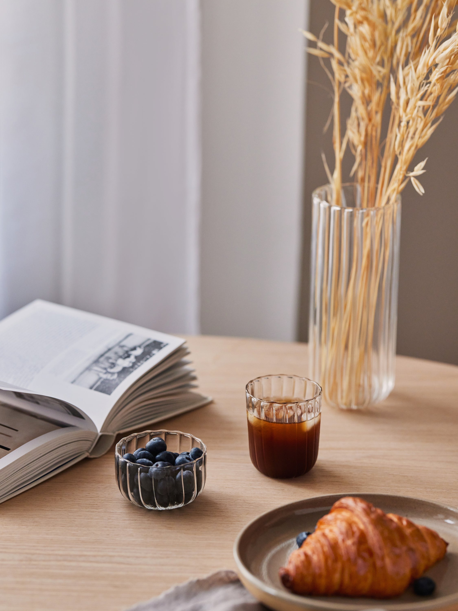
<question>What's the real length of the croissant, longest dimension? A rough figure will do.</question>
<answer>147 mm</answer>
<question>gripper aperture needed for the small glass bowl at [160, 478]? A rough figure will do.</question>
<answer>91 mm</answer>
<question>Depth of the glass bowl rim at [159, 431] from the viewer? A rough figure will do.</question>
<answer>1095 mm</answer>
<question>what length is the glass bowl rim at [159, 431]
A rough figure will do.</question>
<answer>93 mm</answer>
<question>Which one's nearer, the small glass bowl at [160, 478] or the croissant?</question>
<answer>The croissant</answer>
